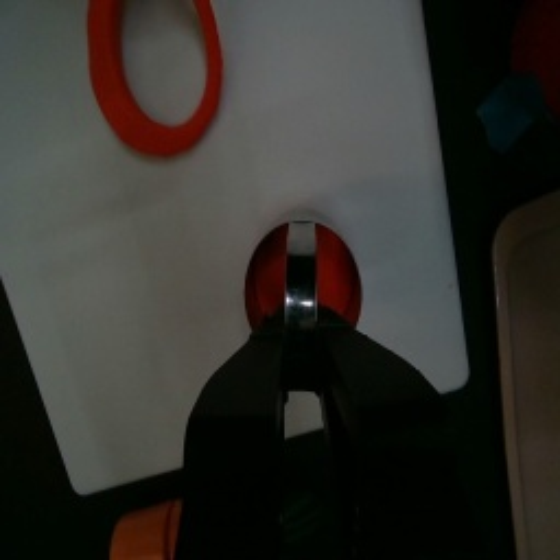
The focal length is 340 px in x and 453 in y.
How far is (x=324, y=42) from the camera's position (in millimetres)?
161

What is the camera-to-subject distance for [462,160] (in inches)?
7.10

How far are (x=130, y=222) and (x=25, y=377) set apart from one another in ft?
0.381

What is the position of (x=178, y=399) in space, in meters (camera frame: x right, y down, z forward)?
(-0.060, 0.053, 0.202)

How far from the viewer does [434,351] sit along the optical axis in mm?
186

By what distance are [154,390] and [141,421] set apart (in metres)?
0.019

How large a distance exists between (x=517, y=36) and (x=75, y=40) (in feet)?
0.723

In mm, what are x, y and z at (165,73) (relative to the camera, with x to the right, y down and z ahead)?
(-57, -76, 168)

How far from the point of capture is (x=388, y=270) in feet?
0.587

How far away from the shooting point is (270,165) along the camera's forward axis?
0.172m

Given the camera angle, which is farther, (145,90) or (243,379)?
(145,90)

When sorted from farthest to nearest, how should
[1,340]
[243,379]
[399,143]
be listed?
1. [1,340]
2. [399,143]
3. [243,379]

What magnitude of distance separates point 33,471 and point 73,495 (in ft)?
0.097

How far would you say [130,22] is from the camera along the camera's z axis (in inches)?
6.49

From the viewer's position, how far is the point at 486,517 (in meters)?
0.223

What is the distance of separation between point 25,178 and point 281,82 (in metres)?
0.142

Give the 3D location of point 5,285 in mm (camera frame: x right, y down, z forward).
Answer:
(-159, 2, 197)

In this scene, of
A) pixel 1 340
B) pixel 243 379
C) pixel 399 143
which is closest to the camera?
pixel 243 379

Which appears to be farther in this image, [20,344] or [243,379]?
[20,344]

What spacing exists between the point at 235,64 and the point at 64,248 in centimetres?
12.0

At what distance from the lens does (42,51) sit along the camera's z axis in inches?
6.67

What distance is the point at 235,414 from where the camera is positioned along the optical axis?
7.4cm
